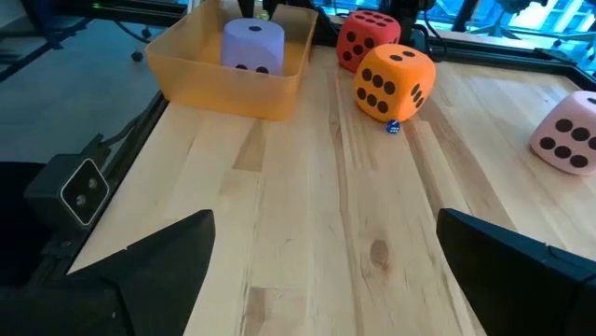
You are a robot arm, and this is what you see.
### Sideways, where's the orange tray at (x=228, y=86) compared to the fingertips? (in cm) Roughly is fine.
10 cm to the left

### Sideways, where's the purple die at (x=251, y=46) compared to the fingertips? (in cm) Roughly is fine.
8 cm to the left

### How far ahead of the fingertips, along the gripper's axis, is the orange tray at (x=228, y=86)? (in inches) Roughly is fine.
11 in

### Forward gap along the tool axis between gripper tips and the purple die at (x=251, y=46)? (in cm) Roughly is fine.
30 cm

